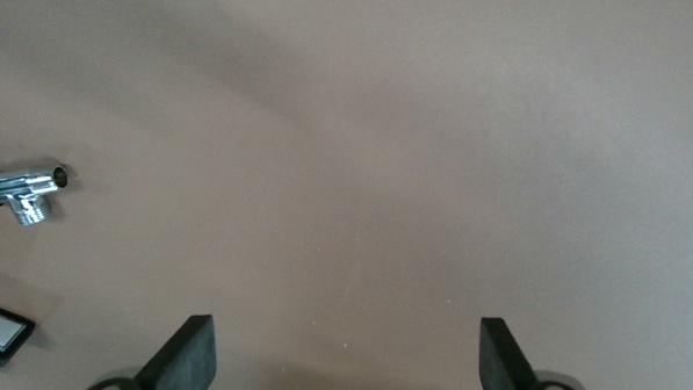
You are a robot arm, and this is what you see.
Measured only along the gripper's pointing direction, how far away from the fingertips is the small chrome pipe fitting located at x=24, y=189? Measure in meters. 0.135 meters
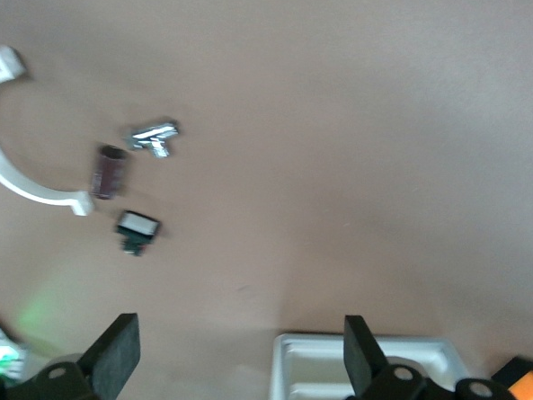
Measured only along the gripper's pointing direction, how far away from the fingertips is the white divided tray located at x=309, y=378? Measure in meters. 0.364 meters
